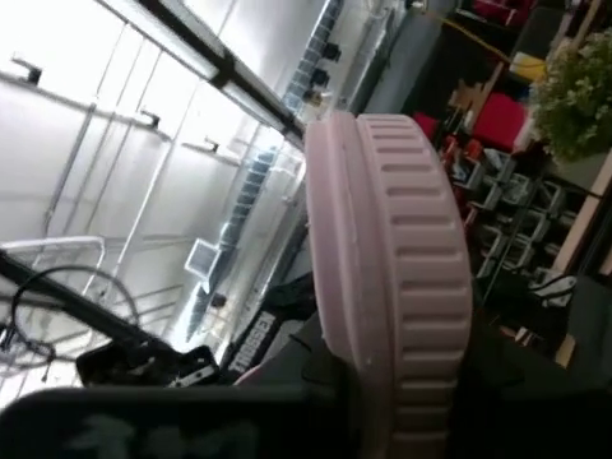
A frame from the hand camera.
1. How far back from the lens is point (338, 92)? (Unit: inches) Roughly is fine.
179in
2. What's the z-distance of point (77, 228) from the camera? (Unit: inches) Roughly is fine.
109in
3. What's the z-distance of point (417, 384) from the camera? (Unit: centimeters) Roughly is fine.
7cm
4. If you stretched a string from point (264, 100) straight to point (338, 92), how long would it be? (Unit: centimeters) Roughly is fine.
215cm
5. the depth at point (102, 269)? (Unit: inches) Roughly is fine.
123in
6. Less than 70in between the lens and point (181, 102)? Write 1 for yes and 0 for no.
0
